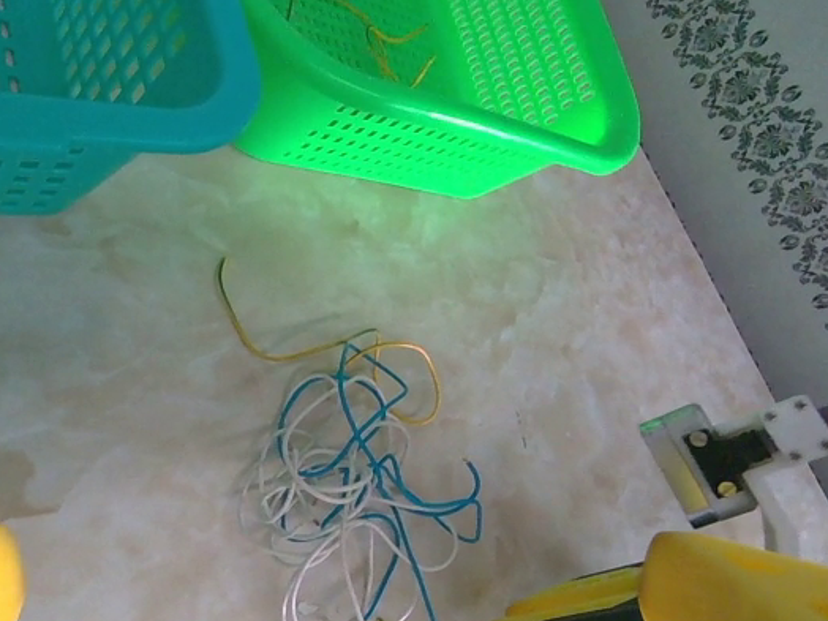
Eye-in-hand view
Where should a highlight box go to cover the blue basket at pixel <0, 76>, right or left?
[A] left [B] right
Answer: [A]
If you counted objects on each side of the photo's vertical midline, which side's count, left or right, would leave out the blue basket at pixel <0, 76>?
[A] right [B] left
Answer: [A]
